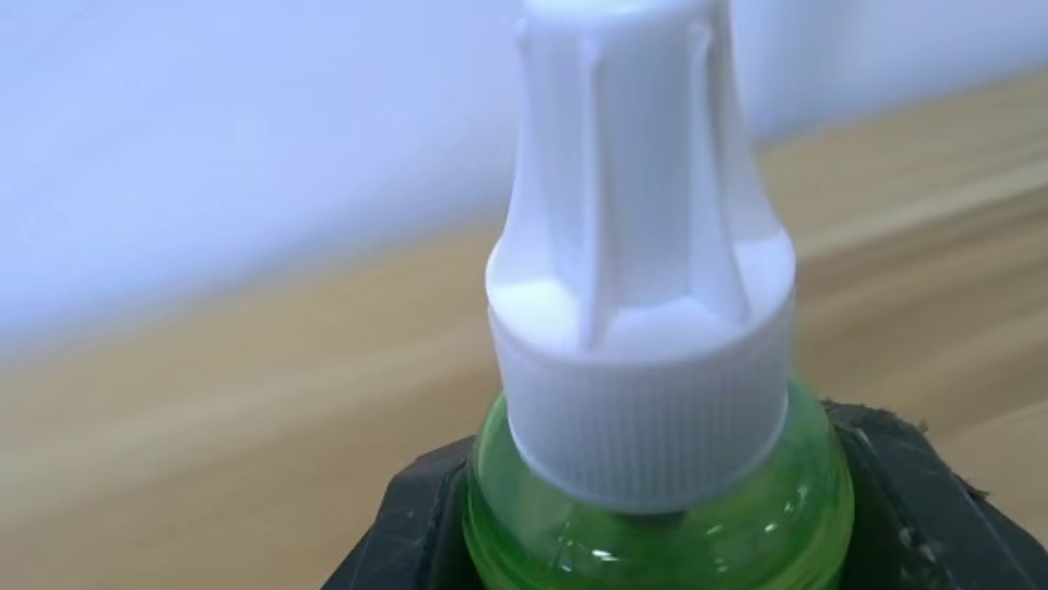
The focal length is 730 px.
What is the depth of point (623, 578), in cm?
6.9
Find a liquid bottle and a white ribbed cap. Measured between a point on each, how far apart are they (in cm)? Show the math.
Liquid bottle: pixel (656, 526), depth ≈ 6.7 cm
White ribbed cap: pixel (640, 271), depth ≈ 5.9 cm
Offset across the image ≈ 2.2 cm
Depth offset = 6.7 - 5.9 = 0.8 cm
Total distance = √(offset across the image² + depth offset²) = √(2.2² + 0.8²) = 2.3 cm
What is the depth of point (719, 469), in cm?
6.3
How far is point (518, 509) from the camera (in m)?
0.071
